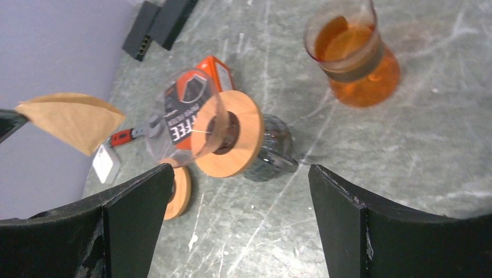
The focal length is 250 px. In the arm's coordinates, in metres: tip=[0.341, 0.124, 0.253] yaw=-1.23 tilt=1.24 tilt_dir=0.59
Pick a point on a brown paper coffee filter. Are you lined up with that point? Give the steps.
Brown paper coffee filter: pixel (72, 115)
Spot straight below the gripper: (350, 193)
Gap right in the picture ≈ -0.298 m
Gap up in the picture ≈ 0.103 m
Picture right, in the arm's axes = (cos(yaw), sin(yaw)) = (cos(-1.23), sin(-1.23)) = (0.334, -0.942)
Picture up, in the arm's axes = (-sin(yaw), cos(yaw)) = (0.942, 0.334)
Move = gap right * picture right + gap up * picture up = -0.298 * (0.334, -0.942) + 0.103 * (0.942, 0.334) = (-0.003, 0.315) m
Goal = tip + move = (0.341, 0.124) + (-0.003, 0.315) = (0.338, 0.439) m
Distance to move = sqrt((-0.003)^2 + 0.315^2) = 0.315 m
Lined up (within 0.02 m)? 0.315 >= 0.02, so no
